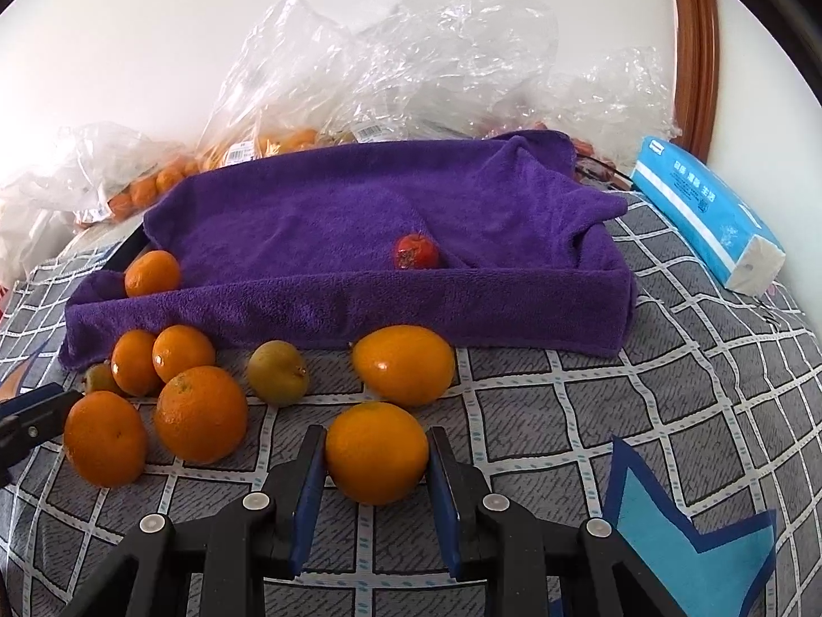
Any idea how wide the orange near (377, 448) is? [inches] 1.2 in
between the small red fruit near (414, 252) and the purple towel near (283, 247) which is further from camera the purple towel
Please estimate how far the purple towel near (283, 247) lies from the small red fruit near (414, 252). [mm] 96 mm
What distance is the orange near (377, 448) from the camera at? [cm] 9.8 cm
